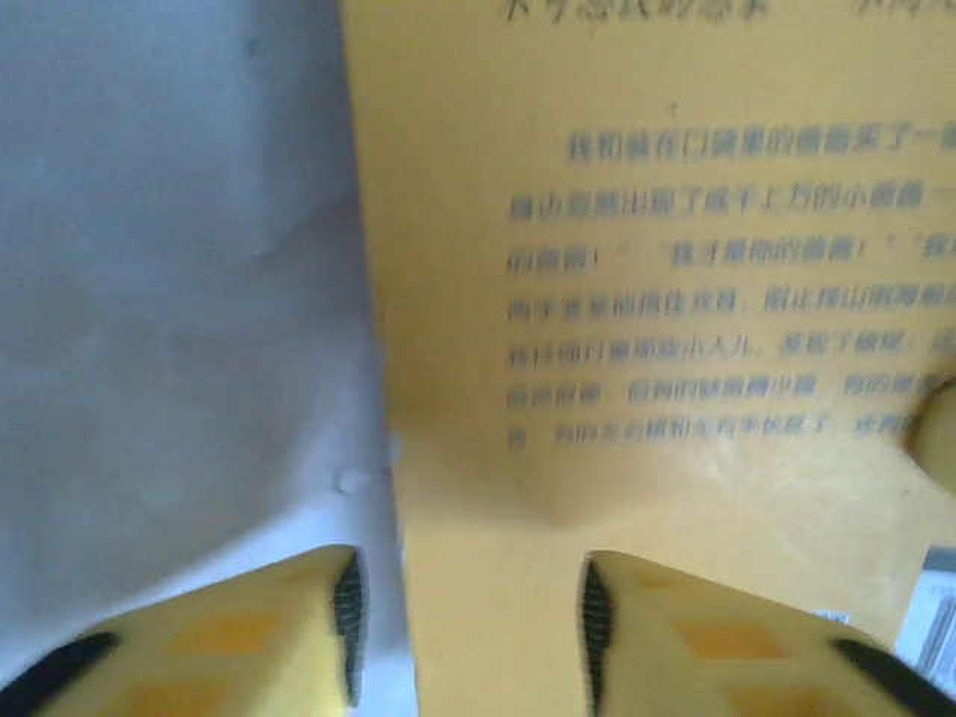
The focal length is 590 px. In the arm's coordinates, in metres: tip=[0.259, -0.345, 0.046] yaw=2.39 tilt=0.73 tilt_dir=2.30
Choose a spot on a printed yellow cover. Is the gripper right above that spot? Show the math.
Printed yellow cover: pixel (672, 299)
Going straight down, the gripper lands at: (447, 542)
Offset right in the picture ≈ 0.028 m
Offset up in the picture ≈ 0.042 m
Picture right, in the arm's axes = (cos(yaw), sin(yaw)) = (cos(2.39), sin(2.39)) = (-0.731, 0.683)
Picture up, in the arm's axes = (-sin(yaw), cos(yaw)) = (-0.683, -0.731)
Move = offset right × picture right + offset up × picture up = 0.028 × (-0.731, 0.683) + 0.042 × (-0.683, -0.731) = (-0.049, -0.012) m
New position = tip + move = (0.259, -0.345) + (-0.049, -0.012) = (0.210, -0.357) m
Distance to move = √((-0.049)² + (-0.012)²) = 0.050 m
Lined up (within 0.02 m)? 0.050 ≥ 0.02, so no
